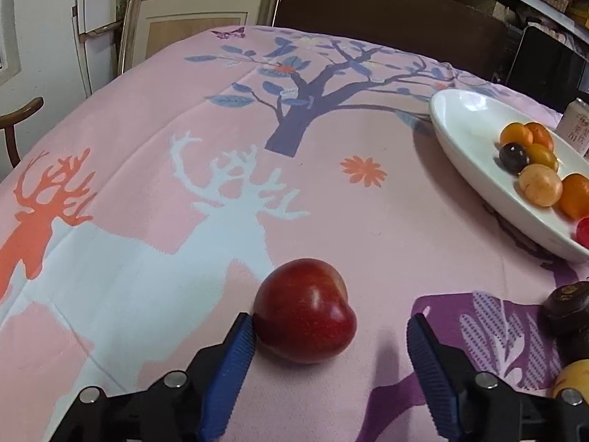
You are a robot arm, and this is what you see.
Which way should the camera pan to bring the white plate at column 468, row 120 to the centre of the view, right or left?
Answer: Right
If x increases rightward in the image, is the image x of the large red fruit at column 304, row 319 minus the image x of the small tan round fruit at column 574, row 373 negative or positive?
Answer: Negative
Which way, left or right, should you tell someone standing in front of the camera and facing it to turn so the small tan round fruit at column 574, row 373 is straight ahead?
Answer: Left
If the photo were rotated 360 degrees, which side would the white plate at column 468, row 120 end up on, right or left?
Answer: Right
